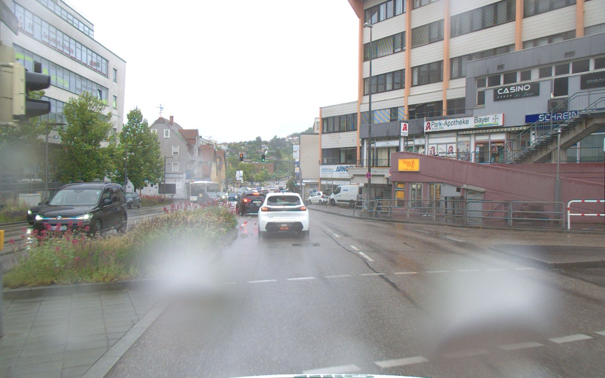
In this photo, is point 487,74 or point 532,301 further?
point 487,74

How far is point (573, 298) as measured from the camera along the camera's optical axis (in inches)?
303

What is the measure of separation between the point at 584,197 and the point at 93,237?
19.9 metres

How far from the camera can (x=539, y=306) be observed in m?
7.05

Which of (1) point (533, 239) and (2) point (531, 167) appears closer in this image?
(1) point (533, 239)

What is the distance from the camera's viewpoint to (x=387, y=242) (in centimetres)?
1540

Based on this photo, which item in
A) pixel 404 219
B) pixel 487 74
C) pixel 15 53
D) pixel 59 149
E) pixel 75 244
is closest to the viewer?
pixel 15 53

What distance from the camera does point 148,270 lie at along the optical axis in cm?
834

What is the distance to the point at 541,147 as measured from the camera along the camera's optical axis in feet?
90.6

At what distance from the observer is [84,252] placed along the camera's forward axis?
26.6 ft

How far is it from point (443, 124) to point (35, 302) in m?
36.9

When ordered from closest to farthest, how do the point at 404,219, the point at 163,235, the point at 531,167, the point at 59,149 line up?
the point at 163,235, the point at 531,167, the point at 404,219, the point at 59,149

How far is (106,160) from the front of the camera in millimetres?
50966

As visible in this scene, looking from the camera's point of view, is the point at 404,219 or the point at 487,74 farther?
the point at 487,74

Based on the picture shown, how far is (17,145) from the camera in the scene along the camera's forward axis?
3642 centimetres

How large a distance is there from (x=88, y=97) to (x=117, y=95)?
19.8 m

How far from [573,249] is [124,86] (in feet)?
235

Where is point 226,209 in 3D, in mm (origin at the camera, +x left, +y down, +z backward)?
(3599, 1000, -22513)

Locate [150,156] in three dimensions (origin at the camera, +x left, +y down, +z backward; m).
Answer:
(21.24, -3.82, -68.68)

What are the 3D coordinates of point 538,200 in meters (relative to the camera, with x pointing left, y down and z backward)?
(-10.51, 0.63, -23.18)

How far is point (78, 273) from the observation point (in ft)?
25.3

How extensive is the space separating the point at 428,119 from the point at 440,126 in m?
1.61

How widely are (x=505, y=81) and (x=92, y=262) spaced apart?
114ft
